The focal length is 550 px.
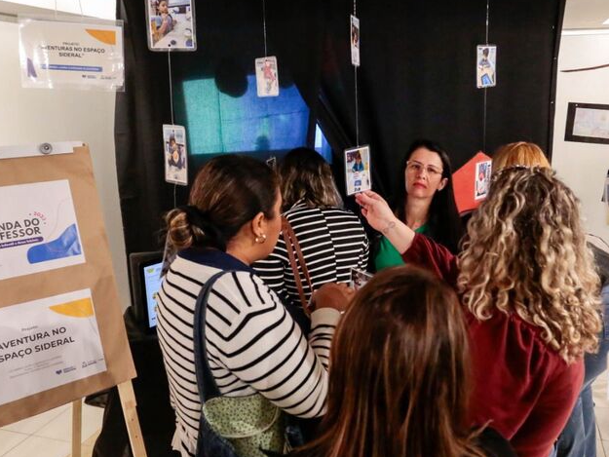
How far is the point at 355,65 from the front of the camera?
274cm

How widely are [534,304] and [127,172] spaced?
223 cm

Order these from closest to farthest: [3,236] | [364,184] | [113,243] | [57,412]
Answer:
[3,236], [364,184], [57,412], [113,243]

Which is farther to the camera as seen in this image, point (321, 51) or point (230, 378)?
point (321, 51)

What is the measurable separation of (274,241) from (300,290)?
0.46 m

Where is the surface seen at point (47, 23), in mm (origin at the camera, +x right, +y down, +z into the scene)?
(-937, -751, 2076)

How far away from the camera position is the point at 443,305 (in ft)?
2.83

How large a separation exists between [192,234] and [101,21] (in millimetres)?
1278

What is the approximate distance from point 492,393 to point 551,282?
0.30 meters

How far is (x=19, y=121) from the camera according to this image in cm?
337

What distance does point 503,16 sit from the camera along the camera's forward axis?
267 cm

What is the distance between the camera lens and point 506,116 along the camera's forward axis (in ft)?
9.10

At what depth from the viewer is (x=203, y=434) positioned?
1245 millimetres

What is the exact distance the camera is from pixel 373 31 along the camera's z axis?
2.80m

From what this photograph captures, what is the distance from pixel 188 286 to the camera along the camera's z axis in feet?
4.12

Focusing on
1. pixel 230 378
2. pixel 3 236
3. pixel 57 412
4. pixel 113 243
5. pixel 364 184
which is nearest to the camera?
pixel 230 378

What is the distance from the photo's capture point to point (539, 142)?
2762 mm

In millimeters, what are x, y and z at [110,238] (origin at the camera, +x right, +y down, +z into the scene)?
(-1388, 69, 4062)

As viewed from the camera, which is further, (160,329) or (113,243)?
(113,243)

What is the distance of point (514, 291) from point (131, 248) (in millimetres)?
2181

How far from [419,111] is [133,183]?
1.55 meters

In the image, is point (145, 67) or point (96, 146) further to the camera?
point (96, 146)

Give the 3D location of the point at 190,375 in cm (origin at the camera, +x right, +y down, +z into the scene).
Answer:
(-27, 35, 134)
